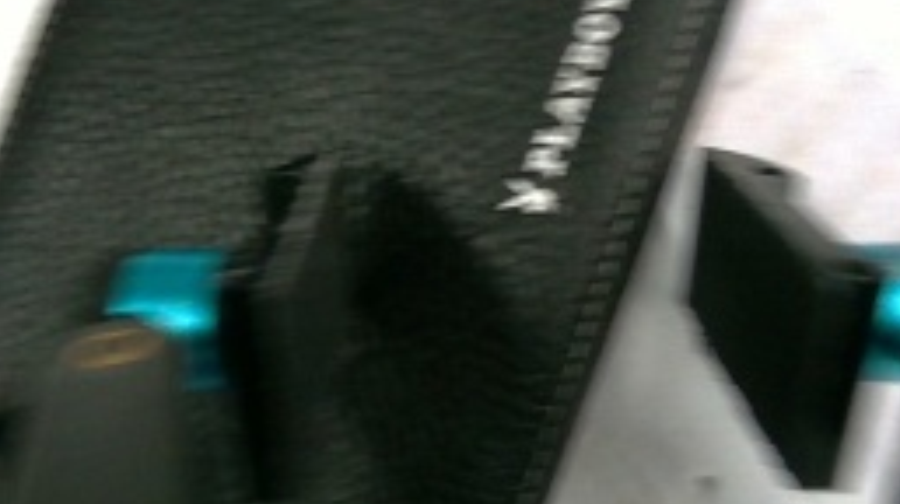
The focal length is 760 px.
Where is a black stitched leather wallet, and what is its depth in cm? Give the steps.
Location: (418, 26)
Opposite edges: (7, 124), (601, 346)
Size in the image = √((601 - 7)² + (346 - 124)²) = 634 px
Actual size ≈ 9.0 cm
Depth = focal length · actual size / size in the image = 760 · 9.0 / 634 = 10.8 cm
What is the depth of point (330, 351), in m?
0.086
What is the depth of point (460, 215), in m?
0.102
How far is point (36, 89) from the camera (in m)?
0.109
